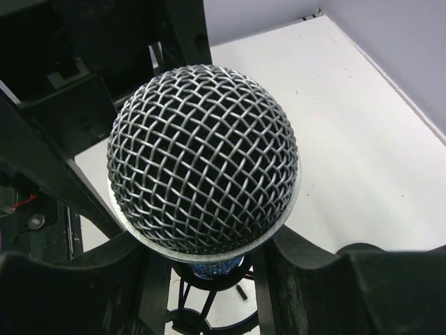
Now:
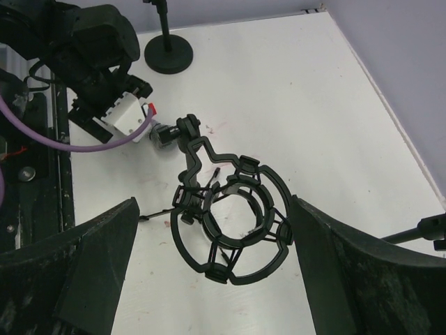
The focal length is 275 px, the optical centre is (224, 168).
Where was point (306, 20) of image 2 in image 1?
[305, 27]
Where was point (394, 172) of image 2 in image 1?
[429, 171]
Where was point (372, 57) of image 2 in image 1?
[381, 51]
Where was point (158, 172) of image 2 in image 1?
hidden
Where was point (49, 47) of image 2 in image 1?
moved
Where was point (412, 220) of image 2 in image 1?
out of view
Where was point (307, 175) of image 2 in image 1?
[327, 187]
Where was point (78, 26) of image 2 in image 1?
moved
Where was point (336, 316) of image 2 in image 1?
on the gripper
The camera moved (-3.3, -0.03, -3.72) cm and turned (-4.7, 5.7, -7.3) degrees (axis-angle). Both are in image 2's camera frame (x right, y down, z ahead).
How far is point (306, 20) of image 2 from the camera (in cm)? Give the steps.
In image 1: (305, 27)
Lens distortion: small
Corrected for the turn = (305, 27) rotated by (4.7, -5.7, 7.3) degrees = (298, 12)
Shift in x = 298 - 306 = -8 px, too small to triangulate
Depth ~ 74.8 cm
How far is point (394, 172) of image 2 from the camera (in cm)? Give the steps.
In image 1: (429, 171)
Lens distortion: small
Corrected for the turn = (429, 171) rotated by (4.7, -5.7, 7.3) degrees = (389, 172)
Shift in x = 389 - 394 = -5 px, too small to triangulate
Depth ~ 57.7 cm
